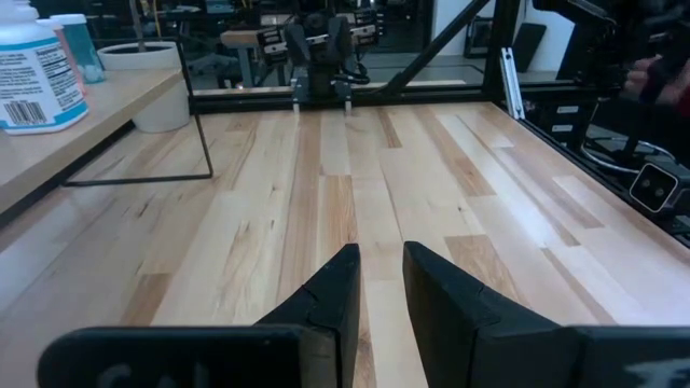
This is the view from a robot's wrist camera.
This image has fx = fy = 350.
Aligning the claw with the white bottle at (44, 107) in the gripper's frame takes 214 mm to the left and 33 mm up.
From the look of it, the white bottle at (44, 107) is 232 mm from the camera.
